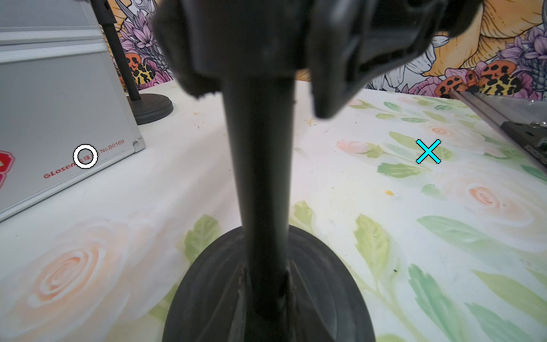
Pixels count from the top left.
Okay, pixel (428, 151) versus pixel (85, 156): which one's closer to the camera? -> Should be pixel (85, 156).
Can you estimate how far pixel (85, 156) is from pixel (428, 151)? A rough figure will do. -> It's about 0.42 metres.
